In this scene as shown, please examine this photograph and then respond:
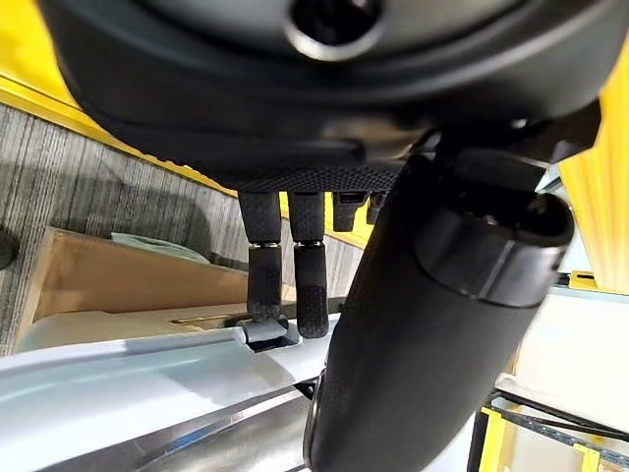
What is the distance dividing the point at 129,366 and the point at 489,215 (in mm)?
132

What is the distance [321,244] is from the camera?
14.5cm

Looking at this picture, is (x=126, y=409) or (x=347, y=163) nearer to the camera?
(x=347, y=163)

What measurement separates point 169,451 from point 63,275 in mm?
264

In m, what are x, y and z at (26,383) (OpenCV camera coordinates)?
(-0.097, 0.043, 0.093)

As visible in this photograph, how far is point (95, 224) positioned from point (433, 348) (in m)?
0.543

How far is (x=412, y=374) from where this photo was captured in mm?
76

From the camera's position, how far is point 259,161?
0.070 metres

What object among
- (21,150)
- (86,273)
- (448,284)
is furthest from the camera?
(21,150)

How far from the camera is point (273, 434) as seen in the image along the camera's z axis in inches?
5.99

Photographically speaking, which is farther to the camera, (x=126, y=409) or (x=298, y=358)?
(x=298, y=358)

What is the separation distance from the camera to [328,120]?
0.181 feet

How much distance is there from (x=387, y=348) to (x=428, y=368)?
0.034ft

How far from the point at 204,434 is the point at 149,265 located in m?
0.257

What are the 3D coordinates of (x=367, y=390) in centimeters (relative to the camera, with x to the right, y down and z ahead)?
(1.0, 3.9, 8.3)

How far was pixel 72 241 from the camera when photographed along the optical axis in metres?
0.292

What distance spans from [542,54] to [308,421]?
4.60 inches

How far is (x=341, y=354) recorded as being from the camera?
89 millimetres

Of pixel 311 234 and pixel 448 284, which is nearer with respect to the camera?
pixel 448 284

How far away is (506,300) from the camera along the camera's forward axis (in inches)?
2.51

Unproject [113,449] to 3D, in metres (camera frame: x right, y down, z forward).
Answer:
(-0.076, 0.071, 0.104)

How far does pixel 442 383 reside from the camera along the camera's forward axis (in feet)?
0.246

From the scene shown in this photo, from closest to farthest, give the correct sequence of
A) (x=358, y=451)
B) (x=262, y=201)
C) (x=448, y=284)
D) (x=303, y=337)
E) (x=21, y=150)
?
(x=448, y=284), (x=358, y=451), (x=262, y=201), (x=303, y=337), (x=21, y=150)
